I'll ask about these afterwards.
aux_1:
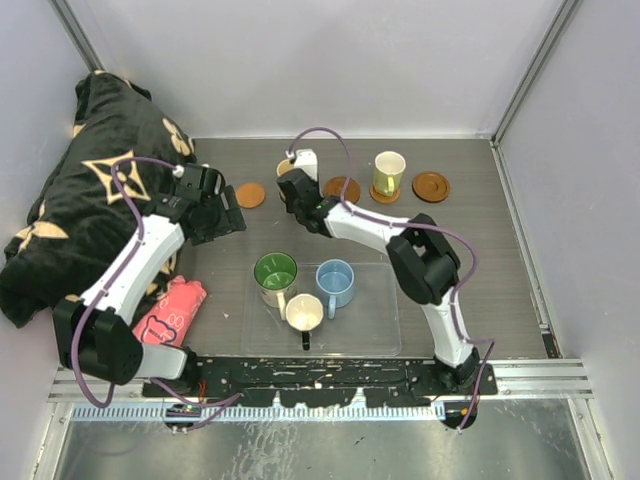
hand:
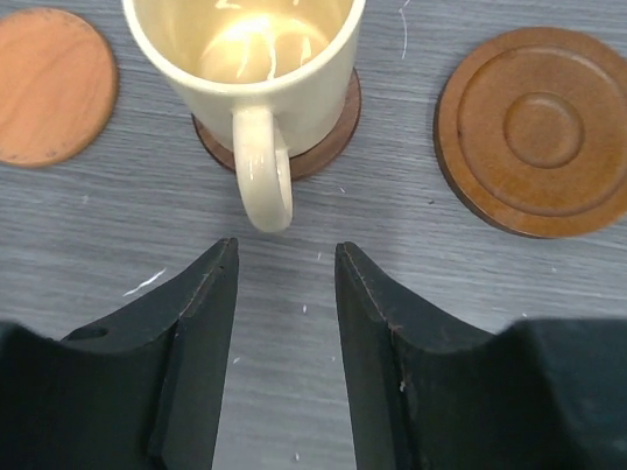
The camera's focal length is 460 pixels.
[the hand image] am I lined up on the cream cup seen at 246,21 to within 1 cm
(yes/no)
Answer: No.
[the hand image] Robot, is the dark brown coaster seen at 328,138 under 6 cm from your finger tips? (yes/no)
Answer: No.
